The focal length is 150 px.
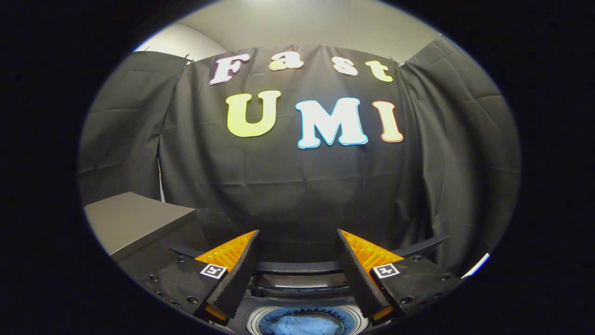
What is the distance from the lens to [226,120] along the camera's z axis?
2.458 ft

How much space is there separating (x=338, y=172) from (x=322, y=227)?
1.111 feet

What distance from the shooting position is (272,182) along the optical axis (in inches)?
29.89

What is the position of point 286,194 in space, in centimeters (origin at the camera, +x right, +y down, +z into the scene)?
(-7.8, 11.5, 75.5)

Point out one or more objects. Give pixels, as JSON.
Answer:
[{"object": "lid", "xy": [302, 279]}]

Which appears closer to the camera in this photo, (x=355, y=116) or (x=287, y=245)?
(x=355, y=116)

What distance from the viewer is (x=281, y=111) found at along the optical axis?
0.758 metres

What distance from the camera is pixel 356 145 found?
0.713 metres

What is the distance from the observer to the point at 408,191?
732 mm

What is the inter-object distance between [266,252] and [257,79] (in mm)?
1223

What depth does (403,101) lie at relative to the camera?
72.9 cm

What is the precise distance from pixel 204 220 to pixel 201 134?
0.591 metres

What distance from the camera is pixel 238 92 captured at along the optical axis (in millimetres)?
747

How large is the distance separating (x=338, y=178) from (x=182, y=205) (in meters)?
0.940

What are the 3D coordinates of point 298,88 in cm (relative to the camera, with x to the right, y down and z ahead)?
(-2.3, -56.5, 74.3)

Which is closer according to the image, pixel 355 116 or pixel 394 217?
pixel 355 116

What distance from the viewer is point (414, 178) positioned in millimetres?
701
